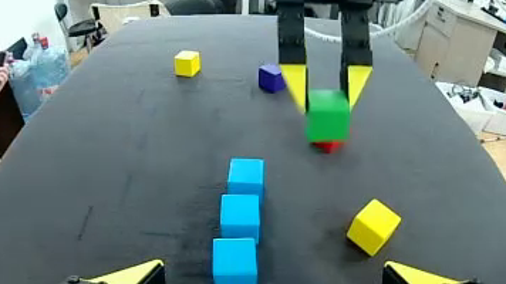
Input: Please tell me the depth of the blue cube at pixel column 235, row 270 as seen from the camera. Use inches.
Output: About 7.6 in
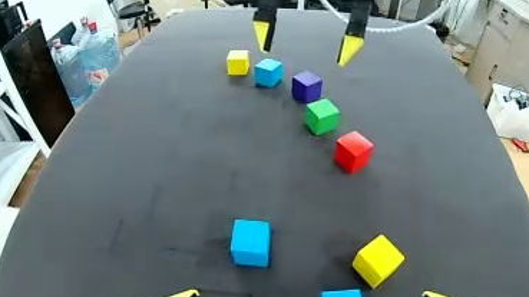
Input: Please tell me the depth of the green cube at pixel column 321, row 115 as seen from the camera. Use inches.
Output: About 14.0 in
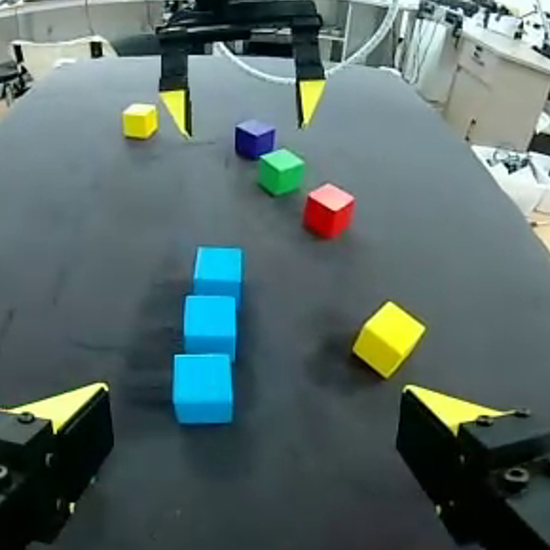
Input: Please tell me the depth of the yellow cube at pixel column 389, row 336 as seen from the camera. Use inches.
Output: About 8.9 in
